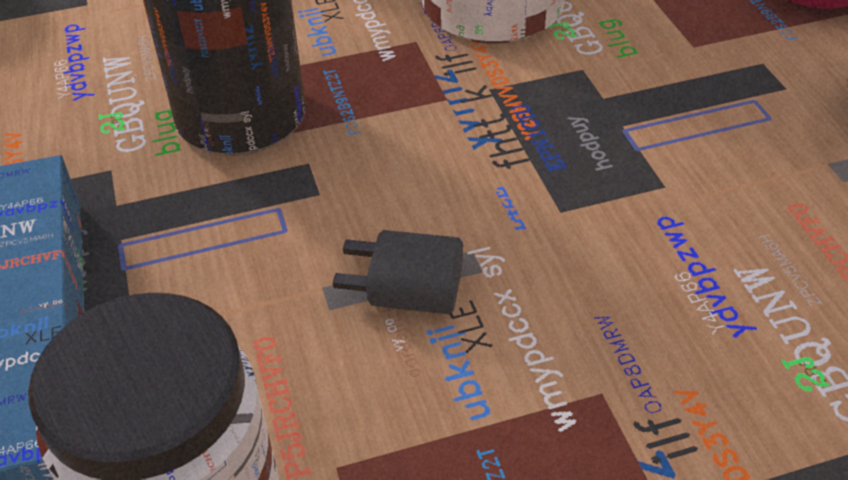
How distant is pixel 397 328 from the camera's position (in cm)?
46.8

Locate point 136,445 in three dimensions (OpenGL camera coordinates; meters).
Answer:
(-0.085, -0.061, -0.301)

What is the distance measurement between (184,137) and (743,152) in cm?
30.4

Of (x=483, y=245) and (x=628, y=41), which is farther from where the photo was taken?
(x=628, y=41)

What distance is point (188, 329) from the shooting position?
0.331 m

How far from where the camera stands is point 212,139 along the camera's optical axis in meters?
0.543

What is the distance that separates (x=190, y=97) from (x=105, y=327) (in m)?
0.219

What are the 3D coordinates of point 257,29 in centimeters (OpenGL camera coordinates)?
(-8.2, 10.4, -50.1)

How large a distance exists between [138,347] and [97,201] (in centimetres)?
22.7

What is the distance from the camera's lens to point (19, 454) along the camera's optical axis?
1.258ft

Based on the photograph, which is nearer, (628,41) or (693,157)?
(693,157)

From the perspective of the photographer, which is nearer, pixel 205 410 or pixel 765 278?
pixel 205 410

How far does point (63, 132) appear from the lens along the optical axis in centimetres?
57.2

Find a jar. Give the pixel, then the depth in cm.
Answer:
(149, 396), 31.3 cm

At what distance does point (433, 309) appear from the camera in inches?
18.37

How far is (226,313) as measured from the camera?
477 millimetres

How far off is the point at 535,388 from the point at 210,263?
17.2 centimetres

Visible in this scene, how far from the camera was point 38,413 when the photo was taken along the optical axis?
12.19 inches
